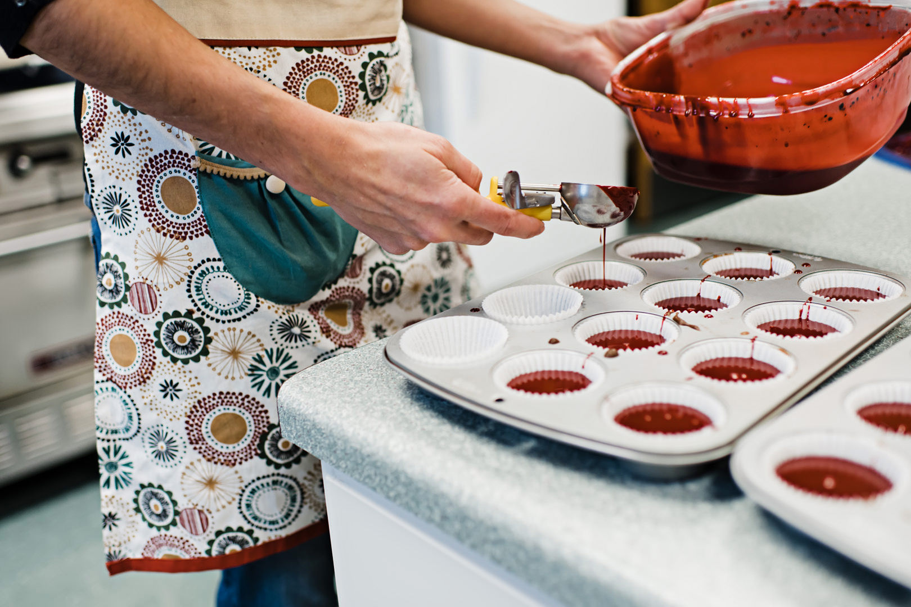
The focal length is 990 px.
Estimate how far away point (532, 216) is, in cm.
69.1
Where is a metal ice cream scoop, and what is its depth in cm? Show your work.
Position in the image: (566, 200)
Opposite edges: (491, 193), (635, 207)
Apparent size = sqrt((635 - 491)^2 + (207 - 193)^2) = 145 px
True size: about 10.0 cm
Distance from the camera = focal length * true size / apparent size = 990 * 10.0 / 145 = 68.3 cm
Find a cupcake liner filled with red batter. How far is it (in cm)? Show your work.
Position in the image: (834, 468)
Opposite edges: (765, 458), (906, 477)
Apparent size = sqrt((906 - 765)^2 + (477 - 458)^2) = 142 px
True size: about 7.3 cm
Distance from the camera = focal length * true size / apparent size = 990 * 7.3 / 142 = 50.9 cm
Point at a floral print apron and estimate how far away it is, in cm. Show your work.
Position in the image: (223, 327)
Opposite edges: (168, 568), (296, 49)
Apparent size = sqrt((296 - 168)^2 + (568 - 49)^2) = 535 px
True size: about 41.4 cm
Distance from the camera = focal length * true size / apparent size = 990 * 41.4 / 535 = 76.6 cm
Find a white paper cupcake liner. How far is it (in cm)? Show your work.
Position in the image: (834, 451)
Opposite edges: (762, 454), (906, 469)
Apparent size = sqrt((906 - 762)^2 + (469 - 454)^2) = 145 px
True size: about 7.4 cm
Distance from the camera = focal length * true size / apparent size = 990 * 7.4 / 145 = 50.5 cm
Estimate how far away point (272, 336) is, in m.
0.766
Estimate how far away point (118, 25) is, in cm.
59.8
